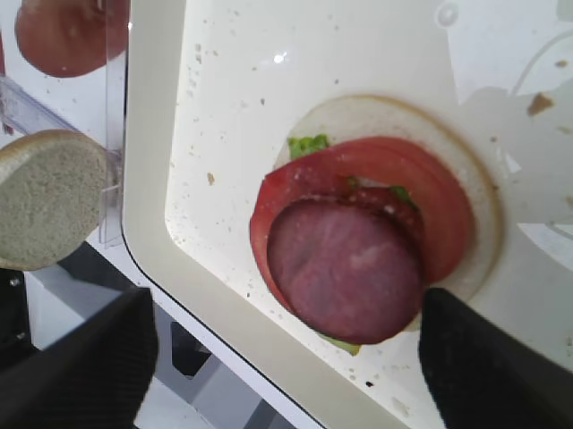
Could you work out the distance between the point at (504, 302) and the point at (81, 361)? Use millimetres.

They're about 143 mm apart.

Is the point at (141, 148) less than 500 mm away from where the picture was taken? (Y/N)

Y

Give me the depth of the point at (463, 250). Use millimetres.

Its depth is about 144 mm.

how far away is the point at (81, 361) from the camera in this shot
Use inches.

About 3.2 in.

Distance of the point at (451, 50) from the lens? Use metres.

0.143 m.

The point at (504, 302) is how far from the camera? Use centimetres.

The camera is 16.2 cm from the point at (504, 302).

